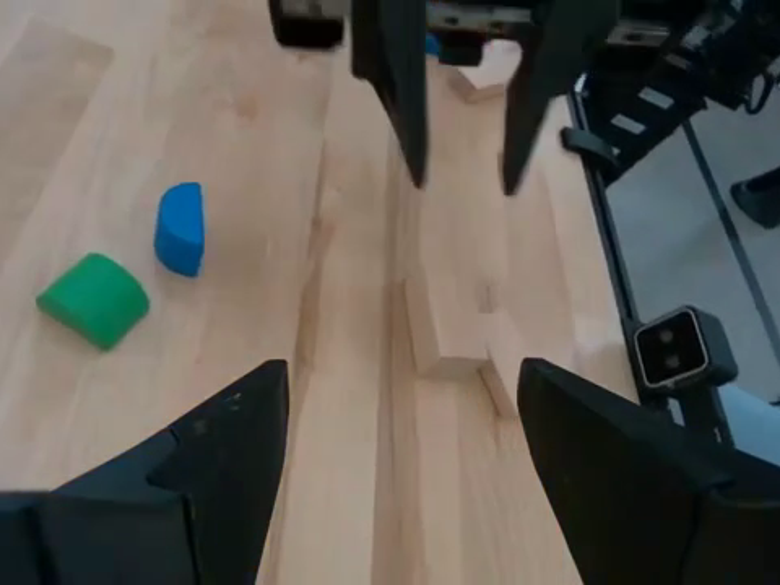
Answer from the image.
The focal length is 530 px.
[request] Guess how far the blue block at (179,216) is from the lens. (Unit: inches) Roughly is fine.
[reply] Roughly 10 inches
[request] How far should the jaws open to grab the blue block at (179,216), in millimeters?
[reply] Roughly 21 millimeters
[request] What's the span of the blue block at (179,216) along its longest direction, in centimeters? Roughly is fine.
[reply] Roughly 4 centimeters
